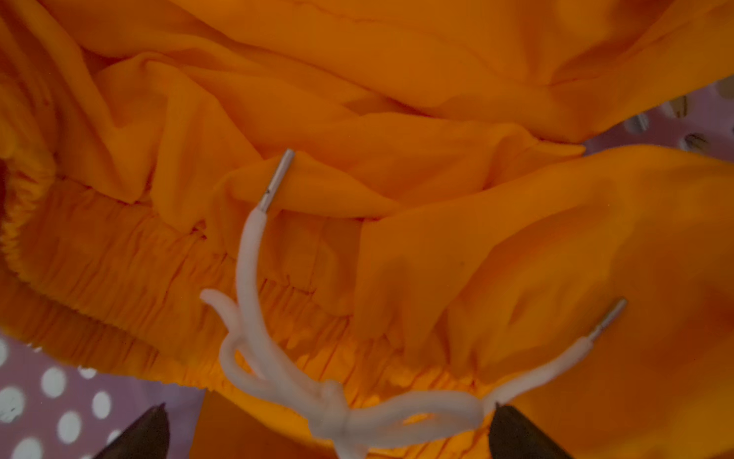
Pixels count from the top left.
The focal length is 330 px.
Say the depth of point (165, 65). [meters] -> Looks like 0.114 m.
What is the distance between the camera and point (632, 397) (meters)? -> The camera is 0.111 m from point (632, 397).
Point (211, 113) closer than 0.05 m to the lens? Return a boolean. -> False
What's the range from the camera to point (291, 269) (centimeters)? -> 10.6 cm from the camera.
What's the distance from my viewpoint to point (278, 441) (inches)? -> Somewhere near 5.2 in.
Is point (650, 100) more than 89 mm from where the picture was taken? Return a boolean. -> True
